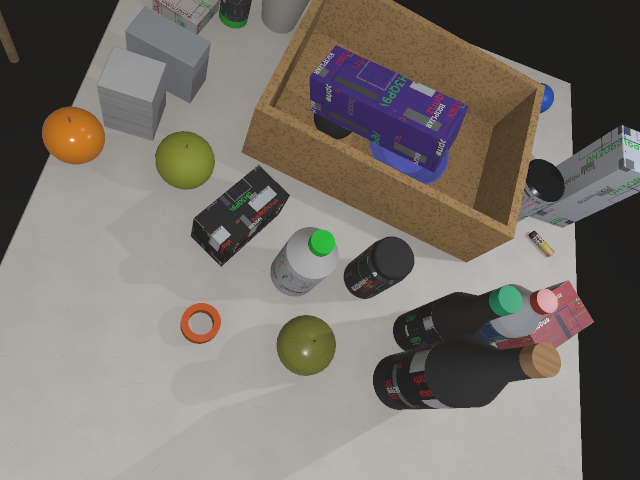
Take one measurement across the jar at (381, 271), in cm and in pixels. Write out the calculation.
Actual span ≈ 5.8 cm
Opposite edges: (366, 249), (391, 286)
Span in the image = √((391 − 366)² + (286 − 249)²) = 45 px
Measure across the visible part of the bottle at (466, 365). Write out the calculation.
Actual span ≈ 7.3 cm
Opposite edges: (465, 336), (468, 407)
Span in the image = √((468 − 465)² + (407 − 336)²) = 71 px
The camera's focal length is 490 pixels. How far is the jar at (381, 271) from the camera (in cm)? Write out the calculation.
Depth = focal length × actual span ÷ span in the image = 490 × 5.8 ÷ 45 = 63.2 cm
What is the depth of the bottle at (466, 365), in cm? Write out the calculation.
Depth = focal length × actual span ÷ span in the image = 490 × 7.3 ÷ 71 = 50.4 cm
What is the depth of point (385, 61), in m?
0.873
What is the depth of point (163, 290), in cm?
64.8
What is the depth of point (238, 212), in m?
0.639
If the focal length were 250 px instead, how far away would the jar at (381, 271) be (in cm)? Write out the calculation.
Depth = focal length × actual span ÷ span in the image = 250 × 5.8 ÷ 45 = 32.2 cm
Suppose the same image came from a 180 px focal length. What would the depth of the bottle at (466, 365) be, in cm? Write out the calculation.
Depth = focal length × actual span ÷ span in the image = 180 × 7.3 ÷ 71 = 18.5 cm
